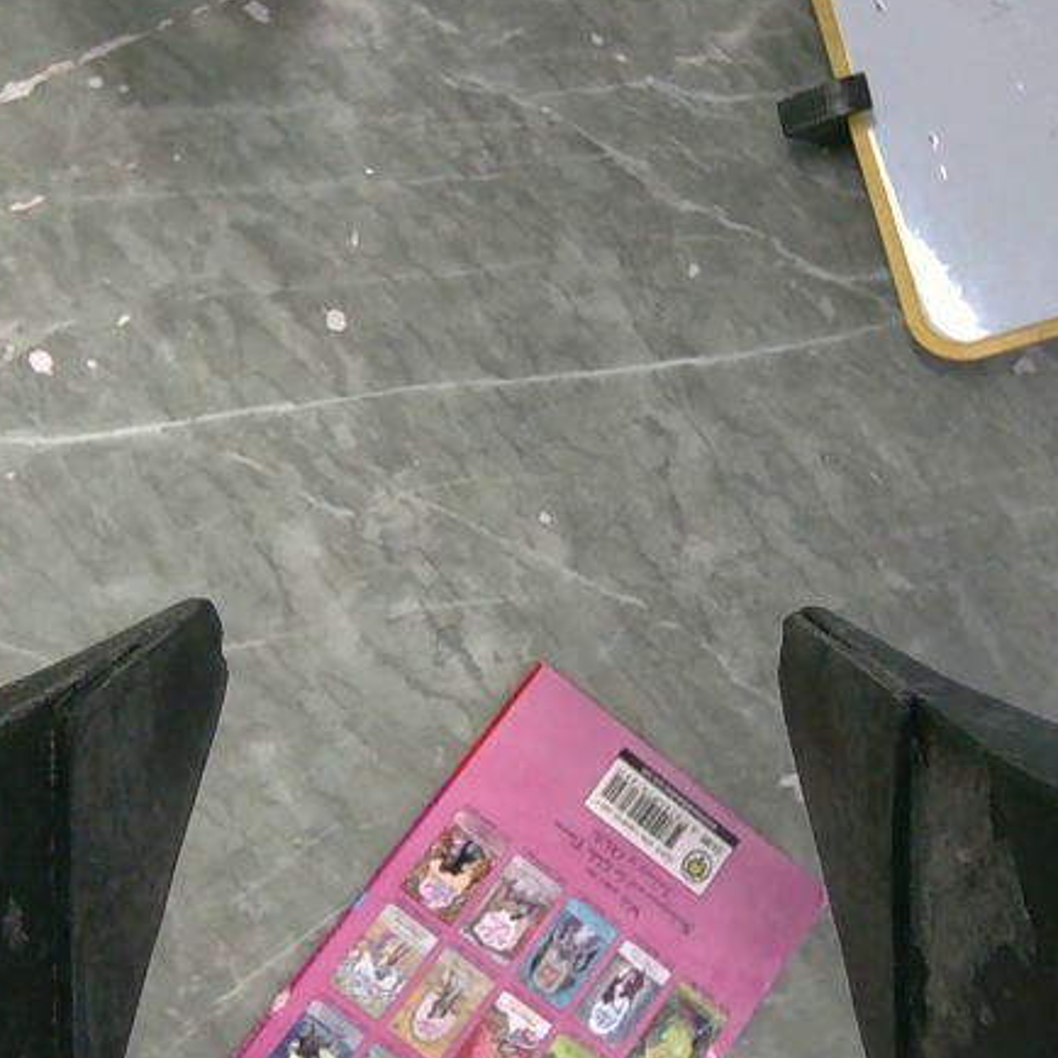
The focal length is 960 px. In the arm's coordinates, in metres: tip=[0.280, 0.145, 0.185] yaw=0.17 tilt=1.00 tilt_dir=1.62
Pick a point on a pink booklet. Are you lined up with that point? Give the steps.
Pink booklet: at (576, 930)
Spot straight below the gripper: (429, 612)
Gap right in the image: about 0.050 m
Gap up in the image: about -0.105 m
Image right, in the arm's axes = (cos(yaw), sin(yaw)) = (cos(0.17), sin(0.17)) = (0.986, 0.169)
Image up, in the arm's axes = (-sin(yaw), cos(yaw)) = (-0.169, 0.986)
Move = gap right * image right + gap up * image up = 0.050 * (0.986, 0.169) + (-0.105) * (-0.169, 0.986) = (0.067, -0.095) m
Goal = tip + move = (0.280, 0.145) + (0.067, -0.095) = (0.347, 0.050) m
Distance to move = sqrt(0.067^2 + (-0.095)^2) = 0.116 m
Lined up (within 0.02 m)? 0.116 >= 0.02, so no
